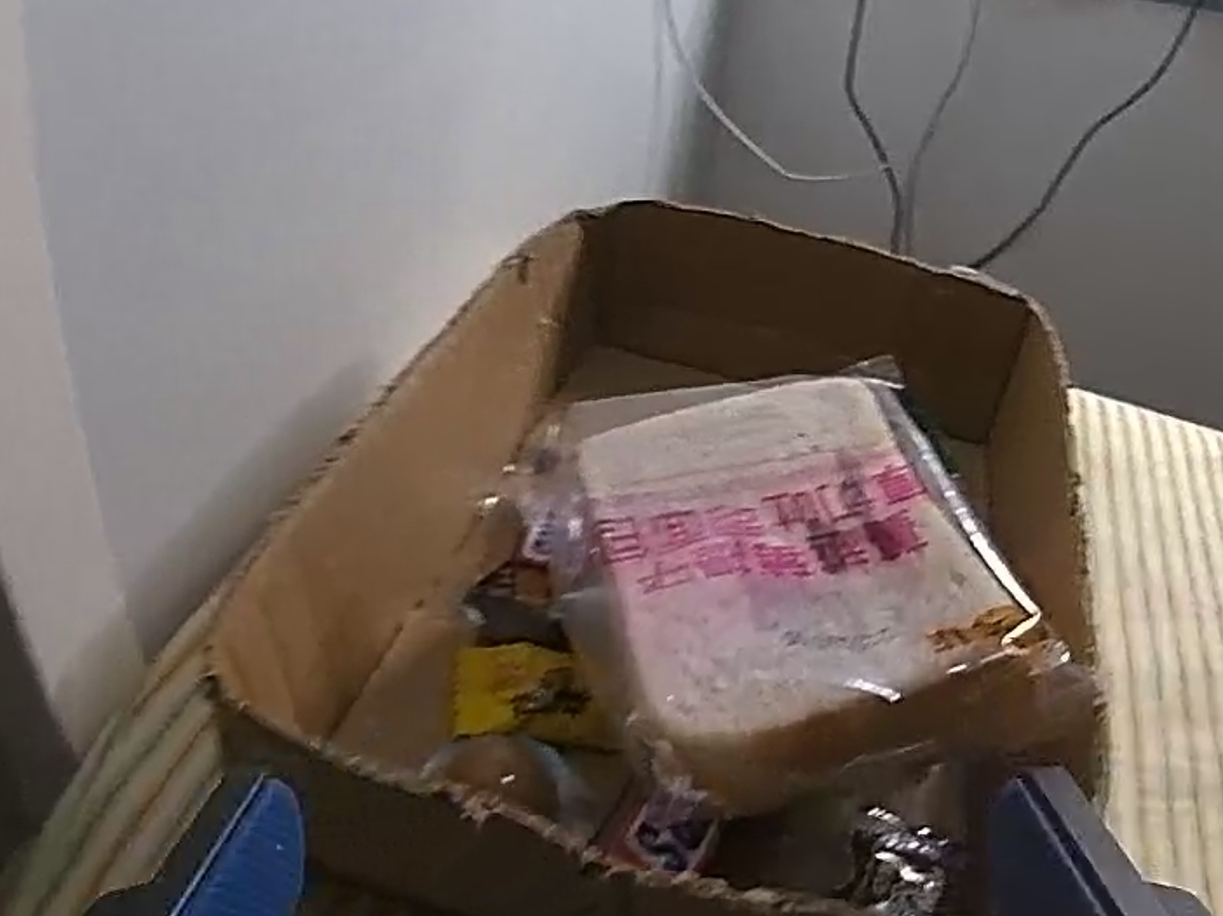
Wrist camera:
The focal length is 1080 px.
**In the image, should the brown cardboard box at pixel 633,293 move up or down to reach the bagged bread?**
down

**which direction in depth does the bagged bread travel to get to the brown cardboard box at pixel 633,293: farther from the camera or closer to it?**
farther

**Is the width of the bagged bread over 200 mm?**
No.

